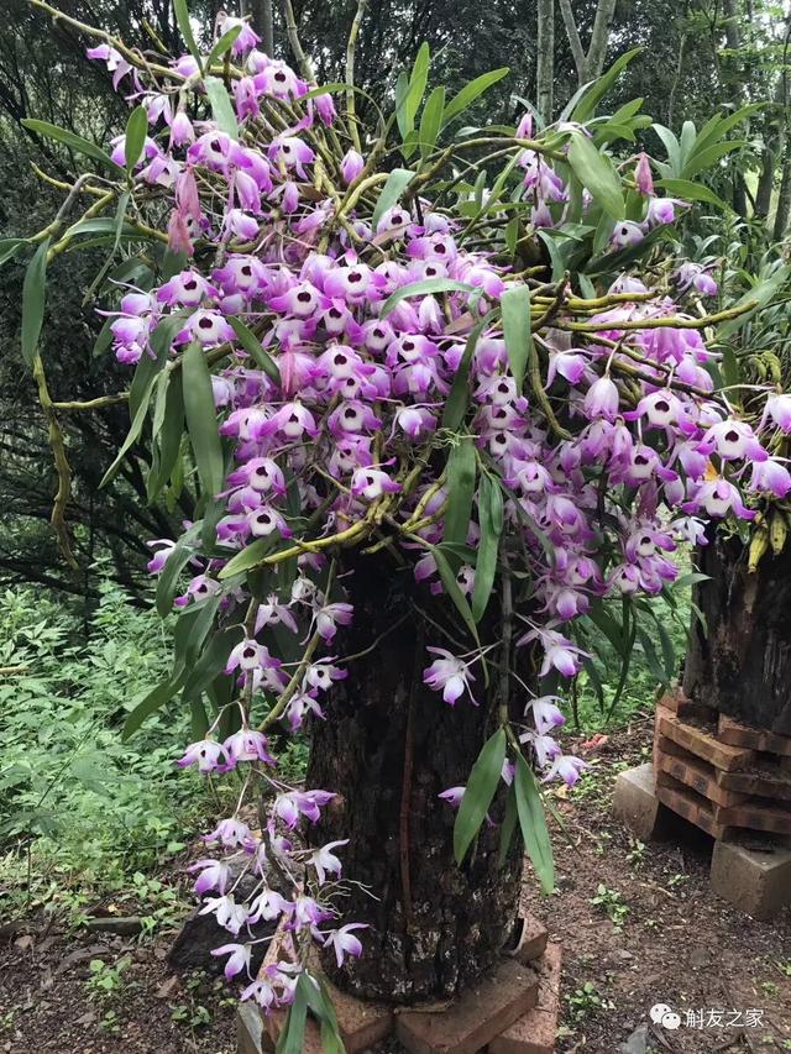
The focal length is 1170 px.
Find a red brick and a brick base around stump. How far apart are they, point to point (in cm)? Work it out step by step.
Red brick: pixel (346, 1010), depth ≈ 152.3 cm
Brick base around stump: pixel (452, 1027), depth ≈ 149.8 cm
Gap in the image plane ≈ 13.7 cm
Depth gap = 152.3 - 149.8 = 2.5 cm
Total distance = √(gap in the image plane² + depth gap²) = √(13.7² + 2.5²) = 13.9 cm
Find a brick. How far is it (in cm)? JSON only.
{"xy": [472, 1013], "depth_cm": 151.8}
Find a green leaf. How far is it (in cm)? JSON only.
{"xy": [202, 420], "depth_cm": 107.8}
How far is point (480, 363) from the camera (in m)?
1.12
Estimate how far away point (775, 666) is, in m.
2.15
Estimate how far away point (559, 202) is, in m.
1.25
